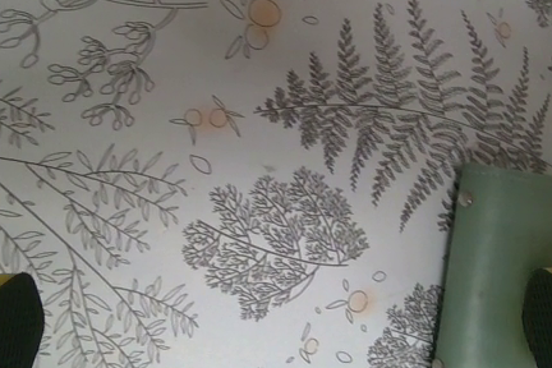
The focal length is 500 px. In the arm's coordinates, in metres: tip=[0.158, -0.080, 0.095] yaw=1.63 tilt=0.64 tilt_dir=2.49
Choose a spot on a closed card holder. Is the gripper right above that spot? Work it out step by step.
Closed card holder: pixel (510, 295)
Where the gripper would land: (171, 217)
Offset right in the image ≈ 0.141 m
Offset up in the image ≈ -0.043 m
Image right, in the arm's axes = (cos(yaw), sin(yaw)) = (cos(1.63), sin(1.63)) = (-0.059, 0.998)
Image up, in the arm's axes = (-sin(yaw), cos(yaw)) = (-0.998, -0.059)
Move = offset right * image right + offset up * image up = 0.141 * (-0.059, 0.998) + (-0.043) * (-0.998, -0.059) = (0.035, 0.143) m
New position = tip + move = (0.158, -0.080) + (0.035, 0.143) = (0.193, 0.063) m
Length of the move = sqrt(0.035^2 + 0.143^2) = 0.147 m
Lined up (within 0.02 m)? 0.147 >= 0.02, so no
